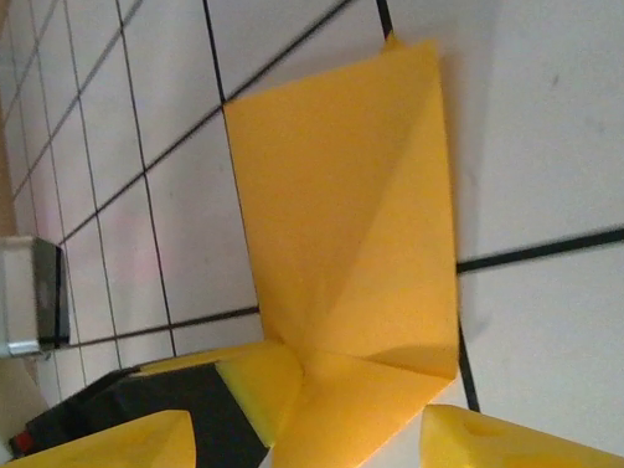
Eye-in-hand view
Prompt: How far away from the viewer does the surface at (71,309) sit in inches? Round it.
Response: 18 in.

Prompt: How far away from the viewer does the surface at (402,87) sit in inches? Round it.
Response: 6 in.

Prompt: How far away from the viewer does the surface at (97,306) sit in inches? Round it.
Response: 16 in.

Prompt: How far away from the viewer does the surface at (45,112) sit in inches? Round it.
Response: 19 in.

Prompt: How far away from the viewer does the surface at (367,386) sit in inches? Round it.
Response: 7 in.

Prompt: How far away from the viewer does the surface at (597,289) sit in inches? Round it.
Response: 5 in.

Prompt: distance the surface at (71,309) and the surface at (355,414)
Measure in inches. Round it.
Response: 14 in.

